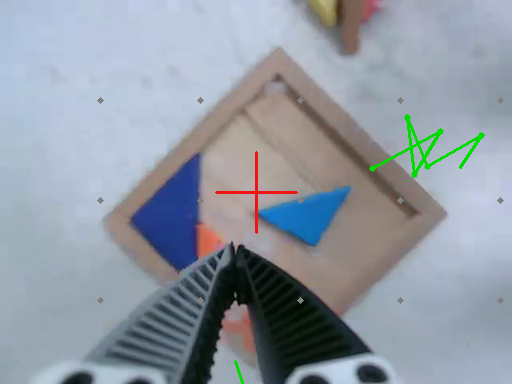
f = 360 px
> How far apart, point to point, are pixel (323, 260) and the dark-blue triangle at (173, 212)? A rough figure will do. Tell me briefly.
Close to 8 cm.
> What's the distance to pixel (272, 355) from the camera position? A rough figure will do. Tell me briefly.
About 9 cm.
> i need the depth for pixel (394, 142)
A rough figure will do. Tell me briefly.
17 cm or so.
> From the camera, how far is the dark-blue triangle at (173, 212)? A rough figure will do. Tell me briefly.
Roughly 17 cm from the viewpoint.
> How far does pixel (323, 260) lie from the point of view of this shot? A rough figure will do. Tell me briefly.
Looks like 17 cm.
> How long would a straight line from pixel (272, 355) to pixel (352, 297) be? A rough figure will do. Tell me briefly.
approx 10 cm
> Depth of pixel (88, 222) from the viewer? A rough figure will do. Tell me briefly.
I'd estimate 18 cm.
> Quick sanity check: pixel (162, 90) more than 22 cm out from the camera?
No.
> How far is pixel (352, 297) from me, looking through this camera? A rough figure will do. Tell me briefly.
It's 18 cm away.
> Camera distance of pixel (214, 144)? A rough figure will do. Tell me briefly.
Estimated at 17 cm.
